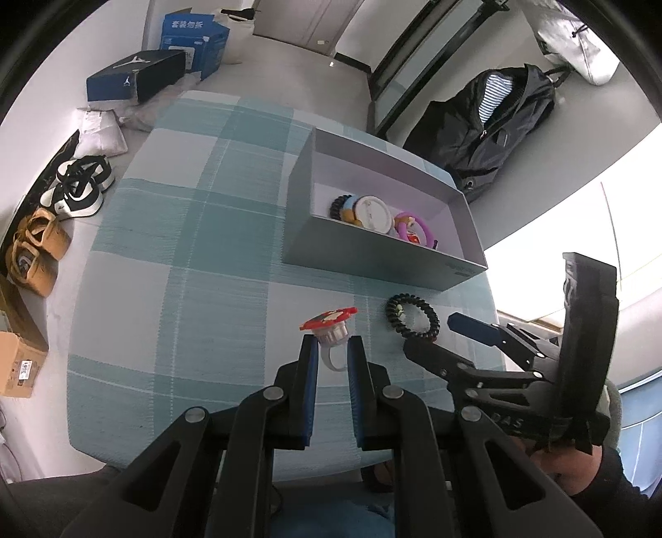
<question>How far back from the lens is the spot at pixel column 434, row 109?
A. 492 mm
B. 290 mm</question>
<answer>A</answer>
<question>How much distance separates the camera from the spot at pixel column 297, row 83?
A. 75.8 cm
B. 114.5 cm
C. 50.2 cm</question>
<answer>B</answer>
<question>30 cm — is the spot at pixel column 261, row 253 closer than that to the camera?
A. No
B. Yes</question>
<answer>B</answer>
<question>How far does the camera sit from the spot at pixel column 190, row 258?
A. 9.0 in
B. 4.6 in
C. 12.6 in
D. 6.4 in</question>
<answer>D</answer>
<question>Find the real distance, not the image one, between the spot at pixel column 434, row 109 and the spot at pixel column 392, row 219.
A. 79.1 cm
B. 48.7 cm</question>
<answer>B</answer>
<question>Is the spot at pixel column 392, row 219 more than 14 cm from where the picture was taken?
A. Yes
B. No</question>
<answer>A</answer>
